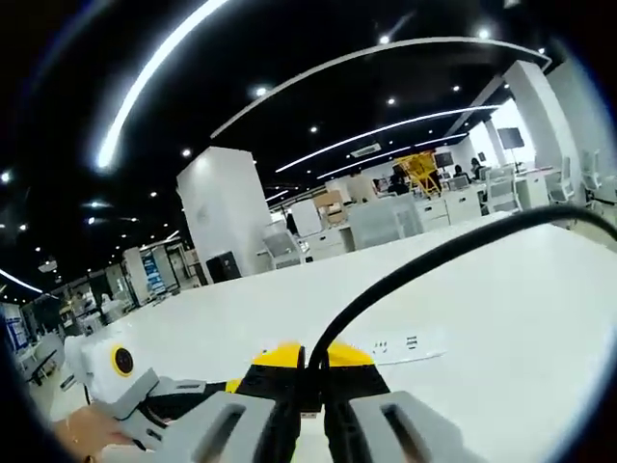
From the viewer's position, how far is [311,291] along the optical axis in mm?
535

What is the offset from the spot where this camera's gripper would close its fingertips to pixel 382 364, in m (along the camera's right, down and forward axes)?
(0.072, 0.085, 0.073)

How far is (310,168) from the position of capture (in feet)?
16.764

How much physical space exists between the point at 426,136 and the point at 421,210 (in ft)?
14.881

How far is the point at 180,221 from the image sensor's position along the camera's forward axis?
3.156 m

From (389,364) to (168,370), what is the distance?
1.353 ft

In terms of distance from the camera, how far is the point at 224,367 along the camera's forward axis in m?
0.281

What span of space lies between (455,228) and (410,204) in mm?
545

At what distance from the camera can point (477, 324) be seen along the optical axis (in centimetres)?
17.9

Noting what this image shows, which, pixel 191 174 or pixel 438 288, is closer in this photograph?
pixel 438 288

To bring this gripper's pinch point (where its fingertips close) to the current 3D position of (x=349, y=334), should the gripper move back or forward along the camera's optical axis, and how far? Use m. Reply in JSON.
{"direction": "forward", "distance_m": 0.161}

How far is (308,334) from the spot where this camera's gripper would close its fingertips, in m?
0.225

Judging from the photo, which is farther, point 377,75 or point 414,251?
point 377,75

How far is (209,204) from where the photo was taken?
8.754 ft

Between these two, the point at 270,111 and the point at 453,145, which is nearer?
the point at 270,111

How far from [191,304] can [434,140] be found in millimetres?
6386

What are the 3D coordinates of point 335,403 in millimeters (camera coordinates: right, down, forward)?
(9, 63, 63)

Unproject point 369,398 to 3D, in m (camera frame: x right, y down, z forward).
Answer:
(0.023, 0.061, 0.062)

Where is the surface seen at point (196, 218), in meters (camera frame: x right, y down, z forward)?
(-1.810, -0.423, 2.827)

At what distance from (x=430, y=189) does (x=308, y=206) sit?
4.700 ft

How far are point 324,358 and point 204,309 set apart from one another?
0.748 m

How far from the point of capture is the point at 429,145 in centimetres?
469.8

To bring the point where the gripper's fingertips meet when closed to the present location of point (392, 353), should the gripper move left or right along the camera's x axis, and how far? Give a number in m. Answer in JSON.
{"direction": "right", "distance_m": 0.089}

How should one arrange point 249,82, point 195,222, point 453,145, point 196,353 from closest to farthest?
point 196,353
point 249,82
point 195,222
point 453,145

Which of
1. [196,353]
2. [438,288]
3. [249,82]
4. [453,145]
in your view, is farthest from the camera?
[453,145]

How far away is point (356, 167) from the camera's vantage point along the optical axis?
4.969m

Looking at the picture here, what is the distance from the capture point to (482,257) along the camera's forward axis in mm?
328
